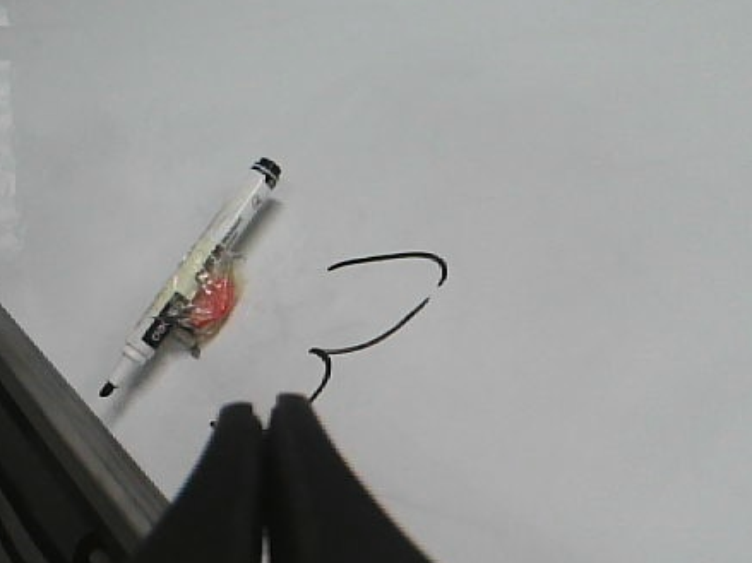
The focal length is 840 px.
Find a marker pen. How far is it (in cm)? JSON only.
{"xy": [233, 218], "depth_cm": 41.1}
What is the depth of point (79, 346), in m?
0.443
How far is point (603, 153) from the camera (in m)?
0.351
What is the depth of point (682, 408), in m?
0.281
